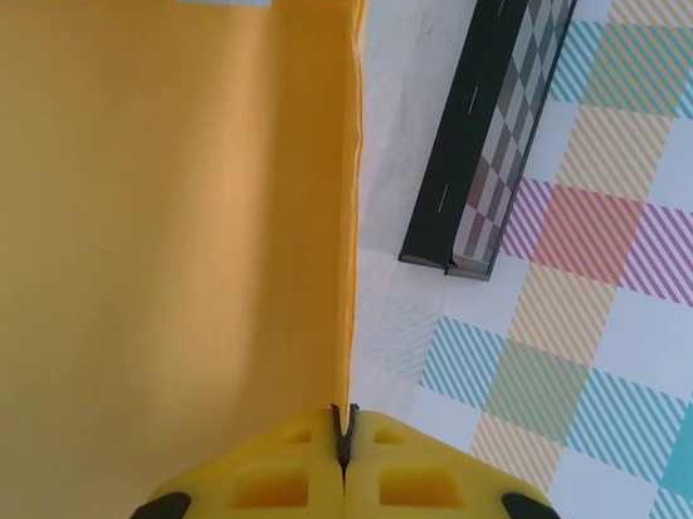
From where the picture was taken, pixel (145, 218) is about 13 cm away.
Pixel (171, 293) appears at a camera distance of 13 cm.
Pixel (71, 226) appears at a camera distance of 12 cm.
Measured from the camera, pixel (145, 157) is 12 cm away.
